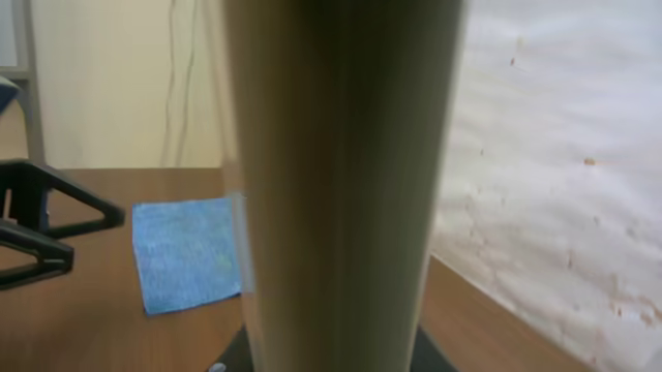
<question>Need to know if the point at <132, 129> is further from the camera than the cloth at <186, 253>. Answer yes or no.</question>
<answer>Yes</answer>
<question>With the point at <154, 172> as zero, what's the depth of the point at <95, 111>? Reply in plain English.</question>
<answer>55 cm behind.</answer>
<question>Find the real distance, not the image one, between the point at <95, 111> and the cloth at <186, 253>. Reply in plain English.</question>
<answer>Around 118 cm.</answer>
